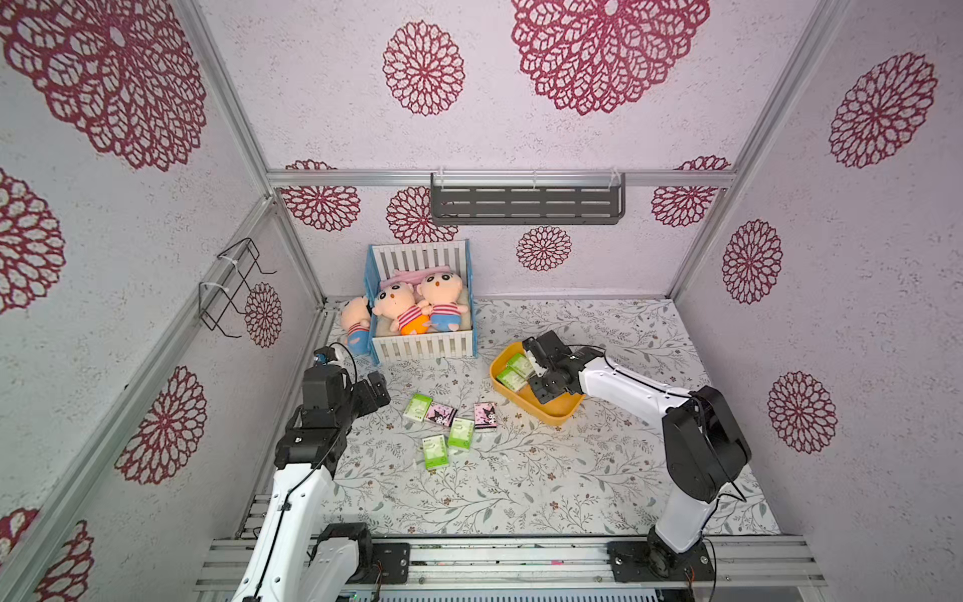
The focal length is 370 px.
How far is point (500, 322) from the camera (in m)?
1.181
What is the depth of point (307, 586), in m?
0.529
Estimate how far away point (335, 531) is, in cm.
66.7
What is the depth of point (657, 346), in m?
1.120
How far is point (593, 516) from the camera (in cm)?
81.6
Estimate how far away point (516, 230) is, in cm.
110.2
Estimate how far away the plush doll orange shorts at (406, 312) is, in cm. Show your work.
Actual size ≈ 17.1 cm
Endpoints: (384, 290), (427, 333)
Size in the image = √((427 − 384)² + (333 − 290)²) = 61 px
Depth = focal length × actual size / size in the image = 370 × 17.1 / 61 = 103.7 cm
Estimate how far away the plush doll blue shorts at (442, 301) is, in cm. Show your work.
Actual size ≈ 16.9 cm
Endpoints: (436, 272), (447, 330)
Size in the image = √((447 − 436)² + (330 − 272)²) = 59 px
Depth = focal length × actual size / size in the image = 370 × 16.9 / 59 = 106.0 cm
